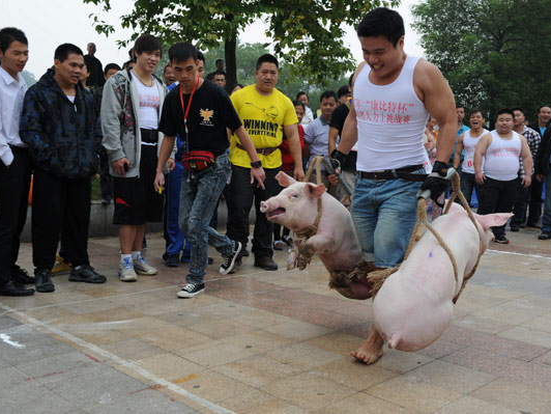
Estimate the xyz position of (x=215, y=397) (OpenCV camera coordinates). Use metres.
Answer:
(-0.33, 1.07, 3.19)

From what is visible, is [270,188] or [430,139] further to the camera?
[430,139]

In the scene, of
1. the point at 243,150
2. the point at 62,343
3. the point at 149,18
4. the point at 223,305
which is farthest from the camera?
the point at 149,18

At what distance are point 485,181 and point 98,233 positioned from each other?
6.35 meters

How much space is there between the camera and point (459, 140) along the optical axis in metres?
10.5

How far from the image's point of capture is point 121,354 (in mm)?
3836

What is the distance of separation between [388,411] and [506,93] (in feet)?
124

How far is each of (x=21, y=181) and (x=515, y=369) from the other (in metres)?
4.52

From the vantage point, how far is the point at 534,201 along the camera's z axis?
37.6 feet

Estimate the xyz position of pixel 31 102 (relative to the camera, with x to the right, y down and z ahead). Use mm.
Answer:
(-2330, -999, 5432)

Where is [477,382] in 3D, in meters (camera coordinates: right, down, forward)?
(1.24, 1.07, 3.51)

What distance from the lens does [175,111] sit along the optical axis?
18.6ft

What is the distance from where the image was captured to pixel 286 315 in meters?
4.86

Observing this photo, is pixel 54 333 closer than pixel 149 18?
Yes

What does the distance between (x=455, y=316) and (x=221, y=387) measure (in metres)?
2.50

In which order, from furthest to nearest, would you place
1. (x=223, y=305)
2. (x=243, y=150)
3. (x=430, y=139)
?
(x=430, y=139)
(x=243, y=150)
(x=223, y=305)

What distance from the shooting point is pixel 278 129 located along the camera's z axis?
6743mm

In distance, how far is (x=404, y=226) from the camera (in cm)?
376

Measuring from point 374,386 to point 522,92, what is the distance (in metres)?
38.0

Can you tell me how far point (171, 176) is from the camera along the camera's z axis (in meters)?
6.96

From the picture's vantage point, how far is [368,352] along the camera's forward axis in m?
3.74

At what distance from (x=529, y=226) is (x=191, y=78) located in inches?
338

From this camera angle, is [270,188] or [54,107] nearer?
[54,107]
